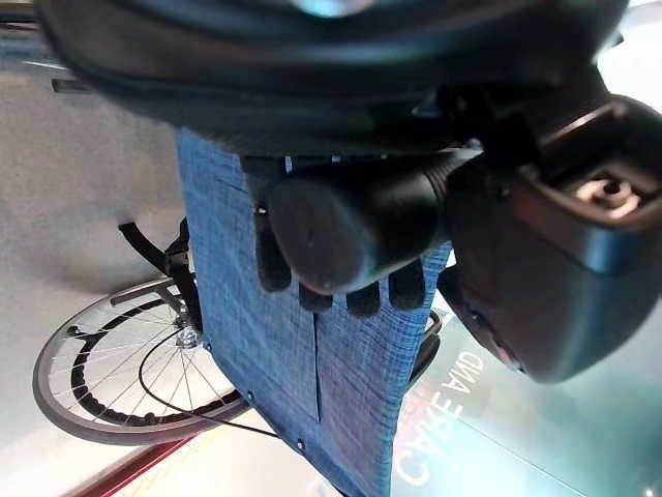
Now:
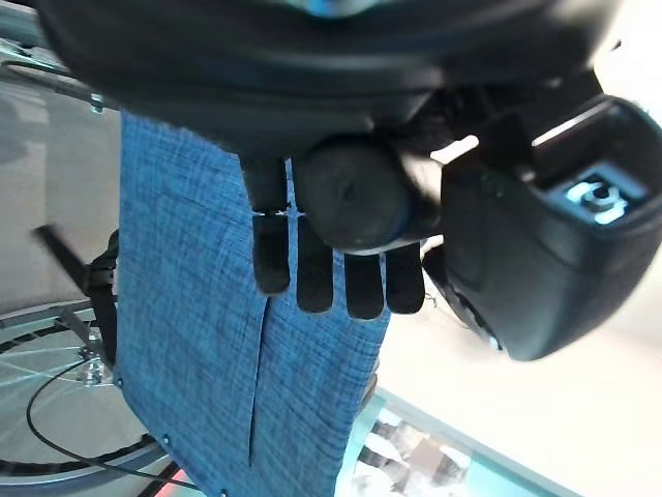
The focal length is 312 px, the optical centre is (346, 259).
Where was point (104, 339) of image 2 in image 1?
[191, 311]
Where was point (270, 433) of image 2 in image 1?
[331, 396]
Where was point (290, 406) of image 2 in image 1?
[344, 376]
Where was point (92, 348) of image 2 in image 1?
[184, 318]
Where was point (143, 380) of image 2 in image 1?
[225, 346]
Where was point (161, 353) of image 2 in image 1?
[236, 325]
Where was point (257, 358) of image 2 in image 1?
[313, 332]
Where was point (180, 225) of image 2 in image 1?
[233, 212]
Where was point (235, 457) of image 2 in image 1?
[306, 413]
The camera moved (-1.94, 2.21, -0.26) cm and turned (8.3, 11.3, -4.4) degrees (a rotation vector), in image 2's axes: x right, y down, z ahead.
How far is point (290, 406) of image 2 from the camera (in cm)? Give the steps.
Match in image 1: (344, 376)
Lens distortion: small
Corrected for the turn = (344, 376) rotated by (-8.3, -11.3, 4.4) degrees = (267, 432)
Parallax in y = 432 - 406 = 26 px
Pixels from centre = 432 - 259 = 173 px
Depth = (focal length · move down - pixels from centre · move ahead) / parallax = (312 · 2.21 - 173 · (-0.26)) / 26 = (689.52 - (-44.98)) / 26 = 734.5 / 26 = 28.2 cm
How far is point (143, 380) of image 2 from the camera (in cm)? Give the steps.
Match in image 1: (225, 346)
Lens distortion: small
Corrected for the turn = (225, 346) rotated by (-8.3, -11.3, 4.4) degrees = (128, 396)
Parallax in y = 396 - 380 = 16 px
Pixels from centre = 396 - 259 = 137 px
Depth = (focal length · move down - pixels from centre · move ahead) / parallax = (312 · 2.21 - 137 · (-0.26)) / 16 = (689.52 - (-35.62)) / 16 = 725.14 / 16 = 45.3 cm
